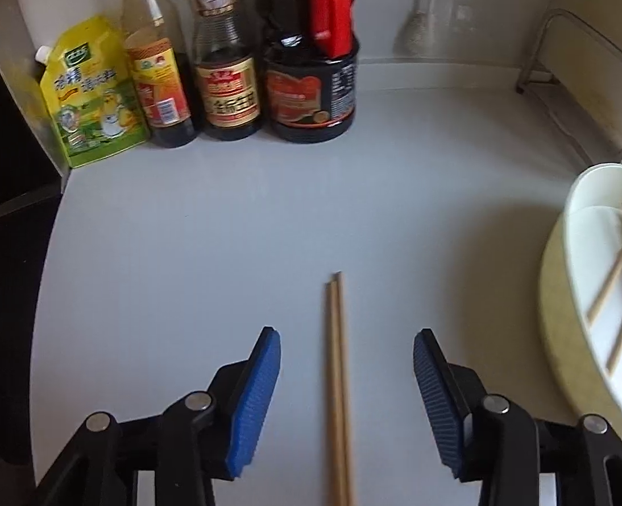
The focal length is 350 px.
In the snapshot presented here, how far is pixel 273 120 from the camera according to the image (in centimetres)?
36.2

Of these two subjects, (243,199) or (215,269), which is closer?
(215,269)

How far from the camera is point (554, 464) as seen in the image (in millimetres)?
56

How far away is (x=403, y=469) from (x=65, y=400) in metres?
0.285

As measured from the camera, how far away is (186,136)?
372mm

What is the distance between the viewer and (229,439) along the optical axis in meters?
0.070

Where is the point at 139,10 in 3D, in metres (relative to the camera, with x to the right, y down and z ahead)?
(-0.169, -0.224, 0.240)

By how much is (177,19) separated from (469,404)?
37.8cm

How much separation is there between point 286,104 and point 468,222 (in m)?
0.214

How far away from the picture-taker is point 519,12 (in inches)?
12.83

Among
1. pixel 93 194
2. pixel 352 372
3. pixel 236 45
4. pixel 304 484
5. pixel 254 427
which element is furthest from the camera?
pixel 93 194

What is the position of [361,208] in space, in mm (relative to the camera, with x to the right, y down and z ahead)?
(47, -42, 321)

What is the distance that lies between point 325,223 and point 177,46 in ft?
0.786

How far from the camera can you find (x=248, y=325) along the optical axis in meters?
0.267

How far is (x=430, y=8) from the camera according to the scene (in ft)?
1.062

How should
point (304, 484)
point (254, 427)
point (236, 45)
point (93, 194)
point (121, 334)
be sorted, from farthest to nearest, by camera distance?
1. point (93, 194)
2. point (236, 45)
3. point (121, 334)
4. point (304, 484)
5. point (254, 427)

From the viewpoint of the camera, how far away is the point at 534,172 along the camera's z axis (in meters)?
0.342

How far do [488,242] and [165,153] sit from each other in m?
0.365

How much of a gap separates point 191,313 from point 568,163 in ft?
1.530

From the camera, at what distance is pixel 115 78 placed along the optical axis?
0.324m

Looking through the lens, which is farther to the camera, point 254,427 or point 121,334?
point 121,334

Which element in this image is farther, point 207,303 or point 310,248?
point 310,248

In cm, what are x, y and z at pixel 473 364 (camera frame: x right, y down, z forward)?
(12.4, 8.7, 23.9)
